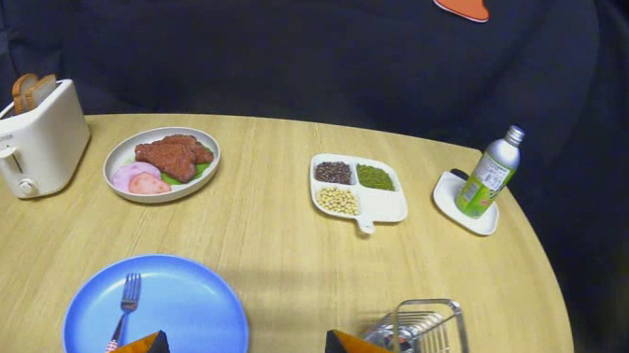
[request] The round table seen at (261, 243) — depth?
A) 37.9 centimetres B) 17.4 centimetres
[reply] A) 37.9 centimetres
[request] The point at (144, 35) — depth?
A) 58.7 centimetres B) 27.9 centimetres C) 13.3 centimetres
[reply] A) 58.7 centimetres
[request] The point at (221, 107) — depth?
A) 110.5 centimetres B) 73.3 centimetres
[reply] B) 73.3 centimetres
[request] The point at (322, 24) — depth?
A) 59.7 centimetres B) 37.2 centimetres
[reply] A) 59.7 centimetres
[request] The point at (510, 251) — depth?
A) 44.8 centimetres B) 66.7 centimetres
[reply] A) 44.8 centimetres
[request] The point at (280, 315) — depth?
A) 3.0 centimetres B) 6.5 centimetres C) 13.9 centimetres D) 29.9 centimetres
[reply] D) 29.9 centimetres
